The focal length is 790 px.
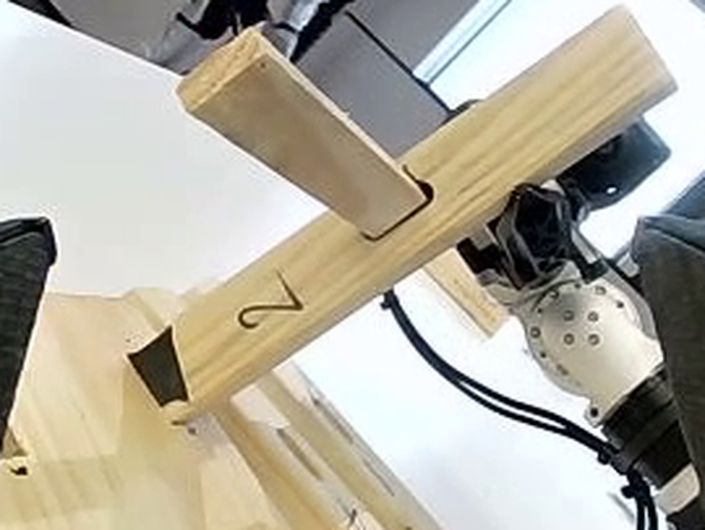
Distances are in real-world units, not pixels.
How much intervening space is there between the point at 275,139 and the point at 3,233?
0.479 feet

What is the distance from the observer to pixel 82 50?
67.2 centimetres

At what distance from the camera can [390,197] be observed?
28.1cm

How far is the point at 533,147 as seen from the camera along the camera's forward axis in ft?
0.92

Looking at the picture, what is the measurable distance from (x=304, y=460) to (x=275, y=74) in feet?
0.70

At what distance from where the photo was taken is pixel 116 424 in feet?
0.95

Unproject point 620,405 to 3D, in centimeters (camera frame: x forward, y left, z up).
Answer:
(40.4, -13.3, -6.9)

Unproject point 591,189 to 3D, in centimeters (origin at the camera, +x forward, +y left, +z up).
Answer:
(33.9, -10.3, 3.3)

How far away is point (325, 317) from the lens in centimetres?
30.7

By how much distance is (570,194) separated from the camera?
329 mm

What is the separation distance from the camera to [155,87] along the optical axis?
75.1 centimetres

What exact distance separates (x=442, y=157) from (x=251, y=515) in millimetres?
154

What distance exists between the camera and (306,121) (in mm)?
229

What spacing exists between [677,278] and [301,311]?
9.01 inches

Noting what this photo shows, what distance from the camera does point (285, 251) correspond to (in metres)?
0.32

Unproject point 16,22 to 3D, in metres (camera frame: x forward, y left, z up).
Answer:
(0.599, 0.261, 0.189)
